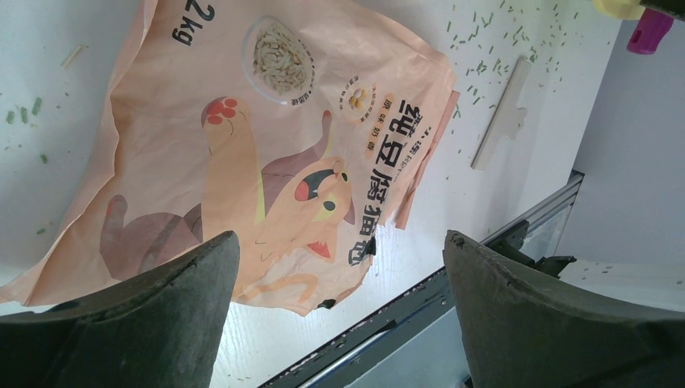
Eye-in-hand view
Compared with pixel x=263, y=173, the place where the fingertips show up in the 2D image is lower.
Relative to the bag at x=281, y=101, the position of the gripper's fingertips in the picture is lower.
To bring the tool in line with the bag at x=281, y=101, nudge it left.
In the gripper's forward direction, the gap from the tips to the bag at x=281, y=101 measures 0.098 meters.
